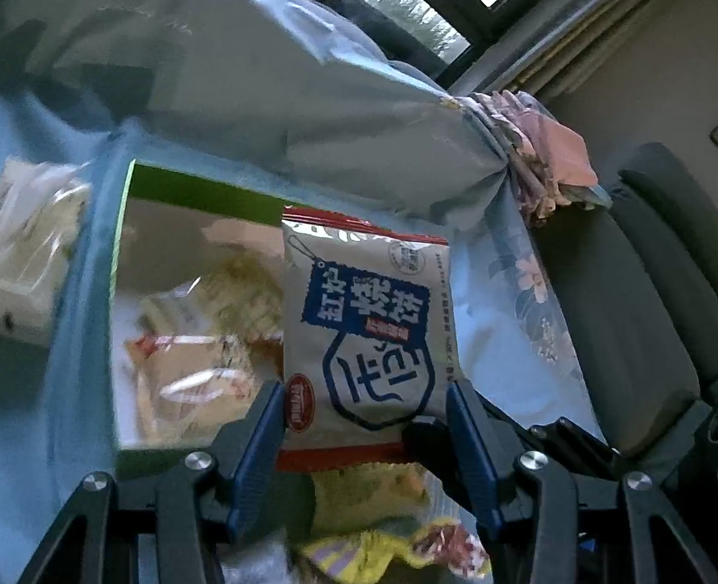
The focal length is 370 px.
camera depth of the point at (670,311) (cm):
75.6
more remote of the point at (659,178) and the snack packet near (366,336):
point at (659,178)
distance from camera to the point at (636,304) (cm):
77.5
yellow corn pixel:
can't see any yellow corn
